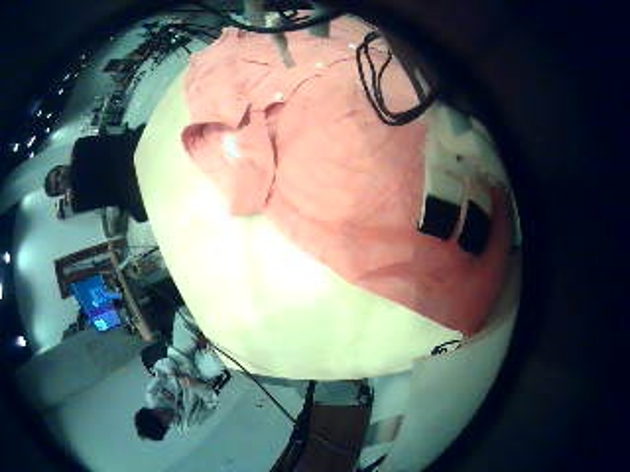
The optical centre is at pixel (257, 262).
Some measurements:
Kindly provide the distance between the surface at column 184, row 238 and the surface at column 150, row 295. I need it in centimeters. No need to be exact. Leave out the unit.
192
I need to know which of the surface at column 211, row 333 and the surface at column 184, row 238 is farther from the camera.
surface at column 211, row 333
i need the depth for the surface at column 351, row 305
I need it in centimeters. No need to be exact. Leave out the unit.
15
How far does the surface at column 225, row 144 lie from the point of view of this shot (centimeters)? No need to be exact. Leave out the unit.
17
